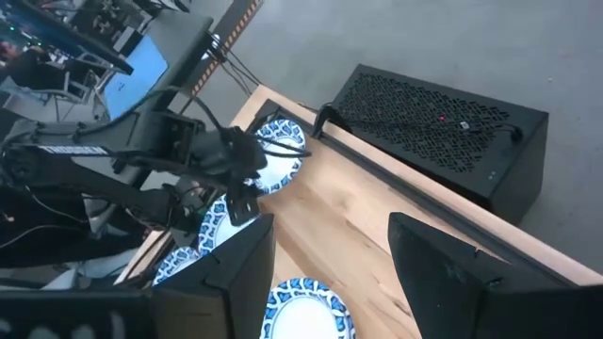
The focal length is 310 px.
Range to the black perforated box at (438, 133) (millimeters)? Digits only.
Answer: 817
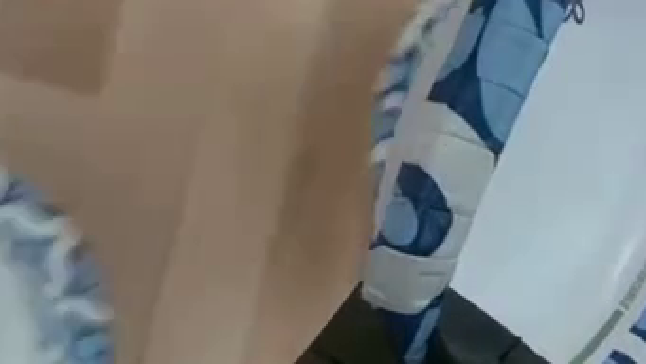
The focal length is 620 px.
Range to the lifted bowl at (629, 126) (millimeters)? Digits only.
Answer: 171
